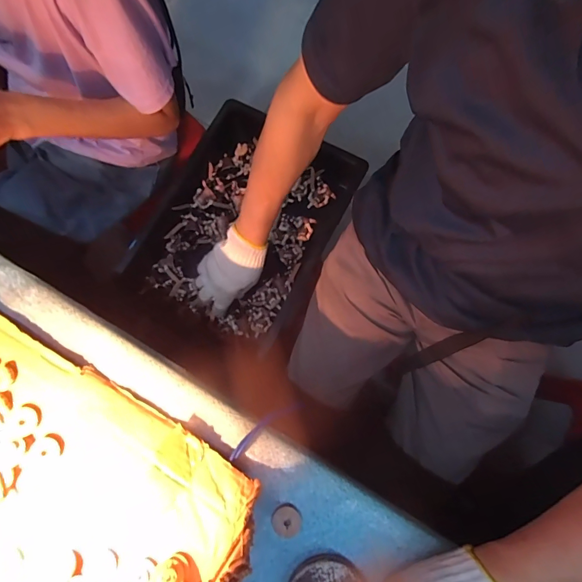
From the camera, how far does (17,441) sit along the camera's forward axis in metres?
0.356

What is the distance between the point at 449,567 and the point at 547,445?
0.541 meters

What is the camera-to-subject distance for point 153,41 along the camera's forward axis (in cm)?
44.6

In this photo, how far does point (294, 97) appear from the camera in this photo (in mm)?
387

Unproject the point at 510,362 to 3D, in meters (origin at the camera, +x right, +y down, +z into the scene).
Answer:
(0.302, 0.099, 0.497)

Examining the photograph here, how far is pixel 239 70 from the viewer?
53.60 inches

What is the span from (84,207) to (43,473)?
0.470 metres

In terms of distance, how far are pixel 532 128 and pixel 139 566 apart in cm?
47.2

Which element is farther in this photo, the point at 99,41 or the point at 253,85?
the point at 253,85

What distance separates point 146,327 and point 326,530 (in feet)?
1.489

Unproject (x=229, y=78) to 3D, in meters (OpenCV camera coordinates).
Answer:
(-0.232, -0.797, 1.355)

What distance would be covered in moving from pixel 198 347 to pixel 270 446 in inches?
12.83

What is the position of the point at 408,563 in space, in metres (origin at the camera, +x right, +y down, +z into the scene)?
(0.112, 0.258, 0.342)

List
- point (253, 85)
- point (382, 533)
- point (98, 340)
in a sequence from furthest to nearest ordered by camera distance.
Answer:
point (253, 85)
point (98, 340)
point (382, 533)

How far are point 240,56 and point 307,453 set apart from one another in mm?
1464

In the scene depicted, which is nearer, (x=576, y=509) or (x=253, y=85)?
(x=576, y=509)

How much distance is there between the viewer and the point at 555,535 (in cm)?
28.6

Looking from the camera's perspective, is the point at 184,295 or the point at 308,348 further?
the point at 184,295

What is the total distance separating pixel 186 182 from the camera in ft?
2.448

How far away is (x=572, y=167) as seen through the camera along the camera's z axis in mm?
216

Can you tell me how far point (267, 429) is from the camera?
0.385 m

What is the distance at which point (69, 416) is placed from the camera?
37.0 centimetres

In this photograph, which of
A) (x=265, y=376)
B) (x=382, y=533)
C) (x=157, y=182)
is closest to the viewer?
(x=382, y=533)
